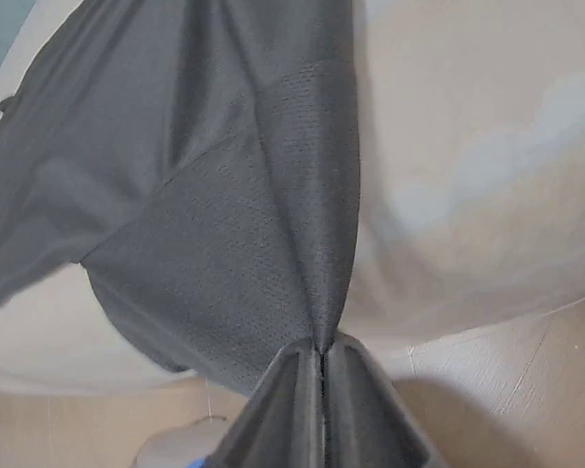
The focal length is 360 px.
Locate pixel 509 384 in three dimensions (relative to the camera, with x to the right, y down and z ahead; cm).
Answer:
(26.3, 19.9, 39.8)

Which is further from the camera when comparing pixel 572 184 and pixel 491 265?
pixel 491 265

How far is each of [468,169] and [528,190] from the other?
0.020 m

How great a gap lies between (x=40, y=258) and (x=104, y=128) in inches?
4.11

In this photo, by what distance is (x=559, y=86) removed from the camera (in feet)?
0.255

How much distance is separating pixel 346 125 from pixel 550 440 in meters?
0.477

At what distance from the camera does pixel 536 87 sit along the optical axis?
81 mm

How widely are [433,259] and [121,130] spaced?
19.2 centimetres

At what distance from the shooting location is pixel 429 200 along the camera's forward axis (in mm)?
103

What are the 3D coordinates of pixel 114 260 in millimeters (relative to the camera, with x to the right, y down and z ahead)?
(-96, 17, 186)

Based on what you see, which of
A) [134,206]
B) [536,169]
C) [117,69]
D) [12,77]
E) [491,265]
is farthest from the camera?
[12,77]

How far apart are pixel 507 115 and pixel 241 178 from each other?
0.097m

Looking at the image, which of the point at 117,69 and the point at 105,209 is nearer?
the point at 105,209

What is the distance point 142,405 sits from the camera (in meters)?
0.813

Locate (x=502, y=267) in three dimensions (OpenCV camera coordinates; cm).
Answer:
(8.1, 1.6, 12.8)

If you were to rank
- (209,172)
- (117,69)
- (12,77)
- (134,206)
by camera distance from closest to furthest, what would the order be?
1. (209,172)
2. (134,206)
3. (117,69)
4. (12,77)

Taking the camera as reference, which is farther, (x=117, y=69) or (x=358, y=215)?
(x=117, y=69)

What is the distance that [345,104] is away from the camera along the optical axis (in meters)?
0.107

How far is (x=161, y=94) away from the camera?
0.186 m

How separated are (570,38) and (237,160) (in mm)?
125

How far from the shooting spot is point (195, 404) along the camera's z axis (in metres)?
0.724

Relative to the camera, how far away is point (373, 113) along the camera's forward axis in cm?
10.7

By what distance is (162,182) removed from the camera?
0.171 m
